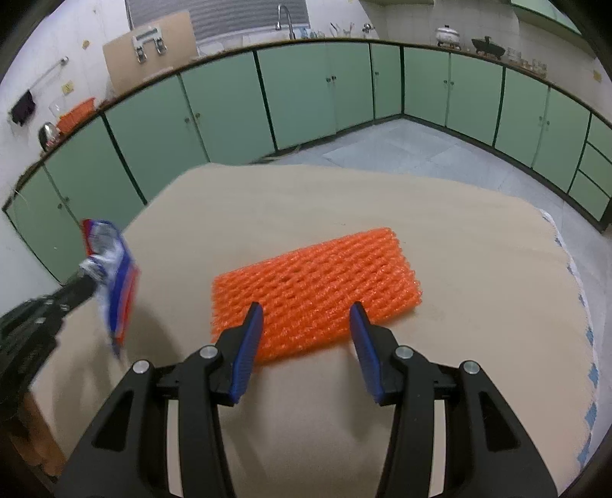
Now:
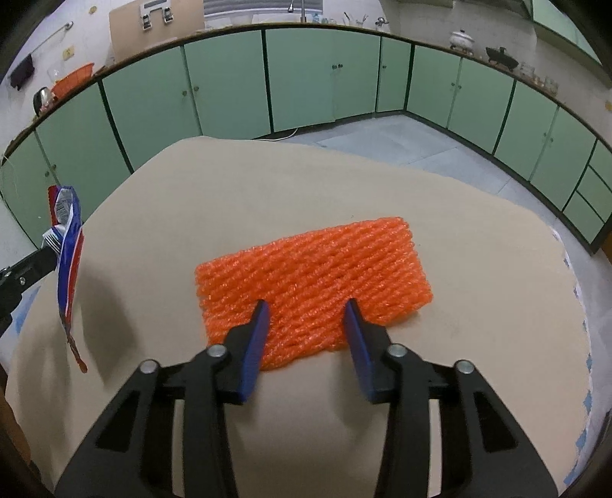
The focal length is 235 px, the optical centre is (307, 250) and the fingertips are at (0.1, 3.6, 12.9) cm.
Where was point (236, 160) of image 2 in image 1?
[240, 186]
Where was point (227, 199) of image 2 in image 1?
[235, 221]
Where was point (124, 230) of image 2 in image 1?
[147, 254]
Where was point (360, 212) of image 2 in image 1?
[354, 223]
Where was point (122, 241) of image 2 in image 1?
[146, 263]
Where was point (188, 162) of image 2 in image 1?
[198, 191]
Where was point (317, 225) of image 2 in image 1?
[317, 237]
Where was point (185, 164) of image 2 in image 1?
[196, 193]
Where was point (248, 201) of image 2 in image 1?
[253, 221]
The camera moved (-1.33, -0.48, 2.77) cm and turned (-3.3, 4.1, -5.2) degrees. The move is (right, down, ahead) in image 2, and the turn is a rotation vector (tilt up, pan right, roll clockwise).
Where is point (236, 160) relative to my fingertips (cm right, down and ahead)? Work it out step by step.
Match in image 1: (240, 186)
Lens distortion: small
Without the rotation = (240, 186) rotated by (3.3, -4.1, 5.2) degrees = (227, 163)
Parallax in x = 227 - 236 = -9 px, too small to triangulate
Depth by eye ≈ 23.6 cm
Right of the camera ≈ -7.8 cm
Down from the camera ≈ -9.9 cm
Offset = (right, down, depth) - fingertips = (-7.8, -9.9, 23.6) - (0.1, 3.6, 12.9) = (-7.9, -13.5, 10.7) cm
Would the fingertips close on that exact spot? no
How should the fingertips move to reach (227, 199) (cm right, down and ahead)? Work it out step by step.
Match in image 1: (235, 221)
Lens distortion: small
Without the rotation = (235, 221) rotated by (3.3, -4.1, 5.2) degrees = (219, 199)
Parallax in x = 219 - 227 = -8 px, too small to triangulate
Depth by eye ≈ 19.3 cm
Right of the camera ≈ -7.0 cm
Down from the camera ≈ -4.5 cm
Offset = (right, down, depth) - fingertips = (-7.0, -4.5, 19.3) - (0.1, 3.6, 12.9) = (-7.1, -8.1, 6.4) cm
Would the fingertips close on that exact spot? no
